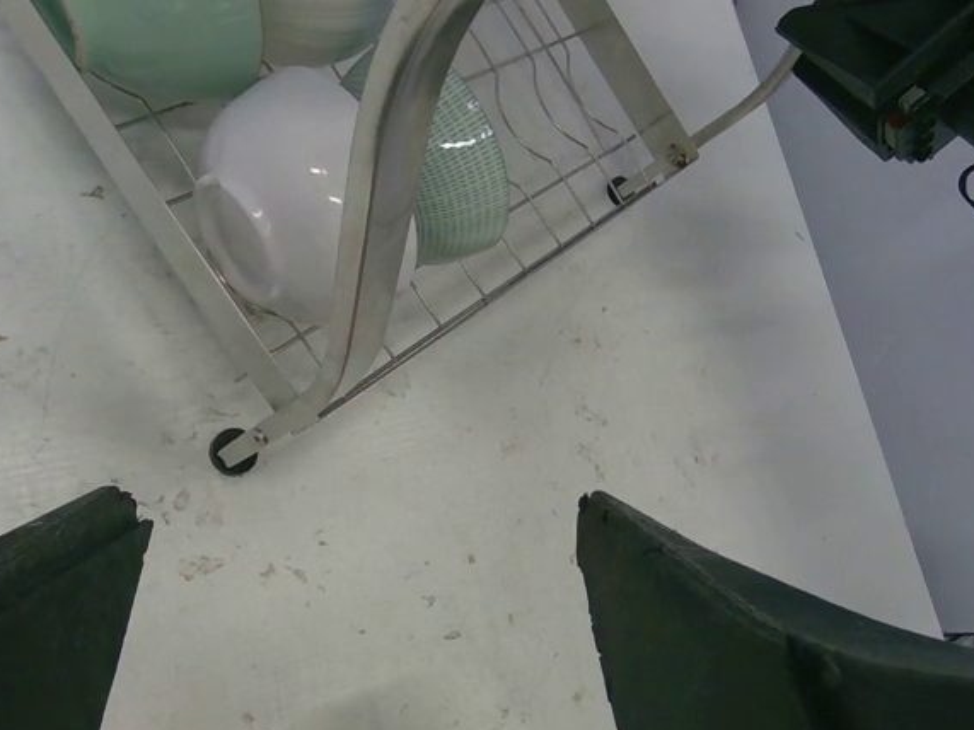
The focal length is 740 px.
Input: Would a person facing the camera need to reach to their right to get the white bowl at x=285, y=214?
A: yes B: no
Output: A
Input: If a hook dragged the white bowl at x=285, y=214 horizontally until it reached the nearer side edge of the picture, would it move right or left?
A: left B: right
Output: A
